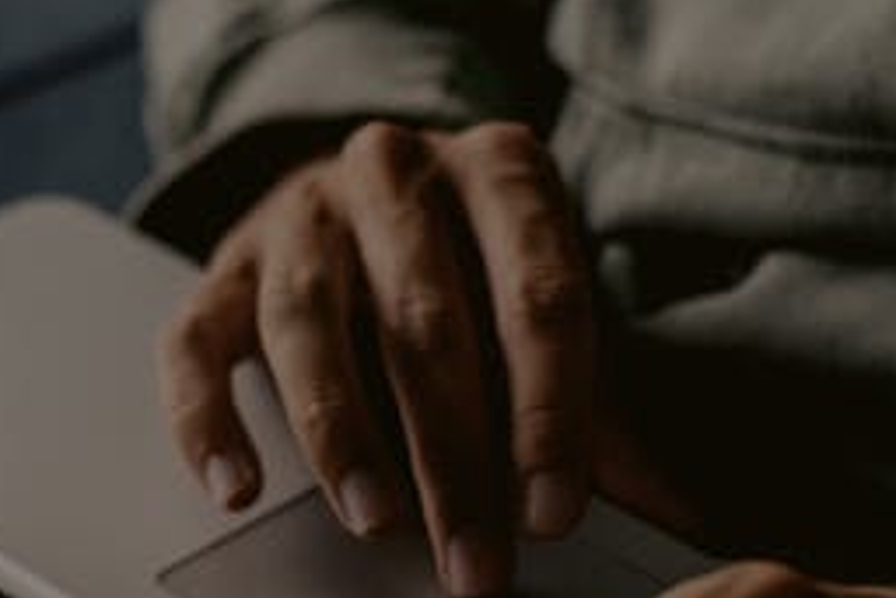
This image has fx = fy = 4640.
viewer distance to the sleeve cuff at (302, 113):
1182 millimeters.
